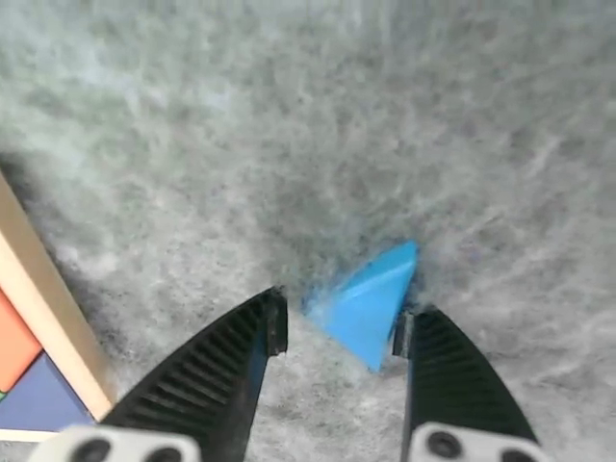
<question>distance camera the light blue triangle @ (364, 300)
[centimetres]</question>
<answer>10.8</answer>
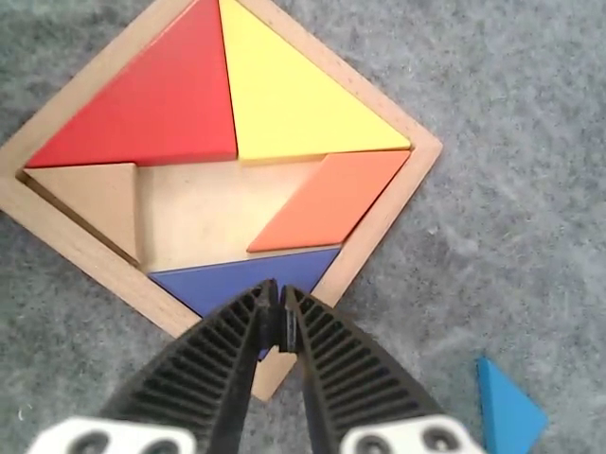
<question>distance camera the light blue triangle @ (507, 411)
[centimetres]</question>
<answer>16.8</answer>
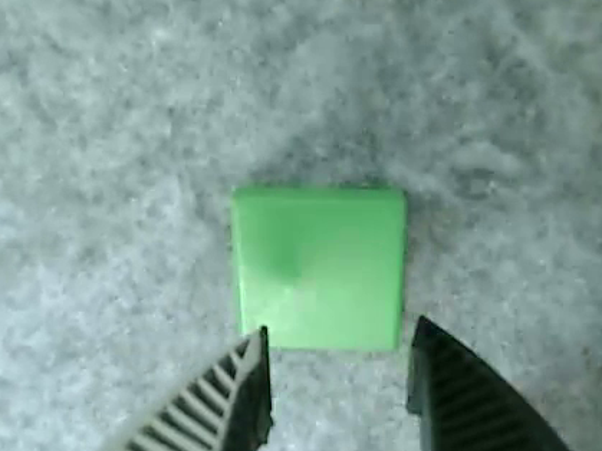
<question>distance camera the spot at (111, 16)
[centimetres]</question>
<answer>13.1</answer>
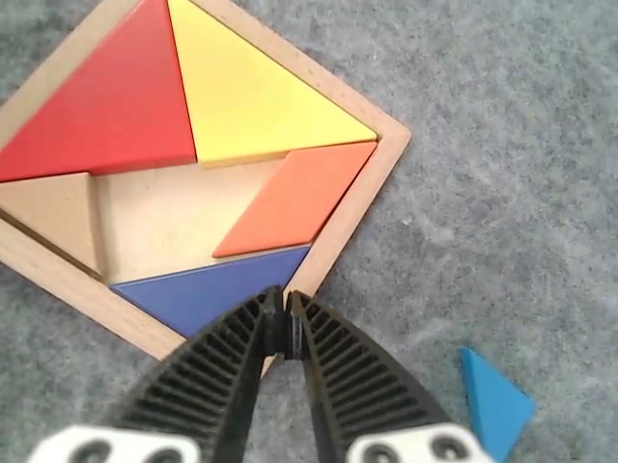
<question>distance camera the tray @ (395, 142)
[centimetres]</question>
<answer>17.3</answer>
